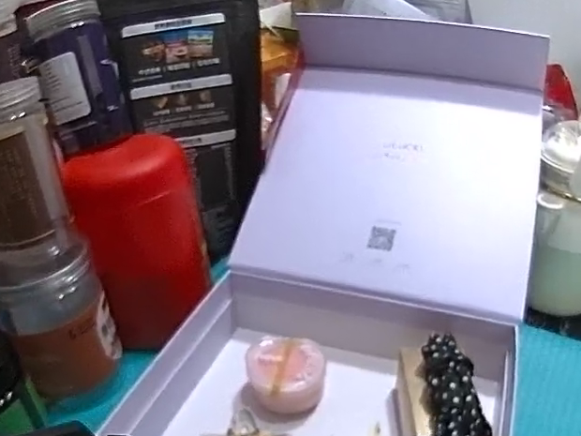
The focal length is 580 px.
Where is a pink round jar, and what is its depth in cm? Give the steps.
Location: (286, 372)
Endpoints: (284, 420), (287, 338)
Size in the image = sqrt((287 - 284)^2 + (420 - 338)^2) = 82 px
Physical size: about 5.6 cm
Distance = focal length * physical size / size in the image = 580 * 5.6 / 82 = 39.6 cm
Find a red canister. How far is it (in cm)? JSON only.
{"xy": [140, 236], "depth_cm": 40.2}
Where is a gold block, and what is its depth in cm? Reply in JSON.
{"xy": [411, 390], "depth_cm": 35.4}
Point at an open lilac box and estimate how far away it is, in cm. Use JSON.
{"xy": [193, 349], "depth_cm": 40.7}
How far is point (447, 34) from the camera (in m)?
0.439
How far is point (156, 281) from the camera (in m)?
0.424
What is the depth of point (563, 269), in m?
0.435
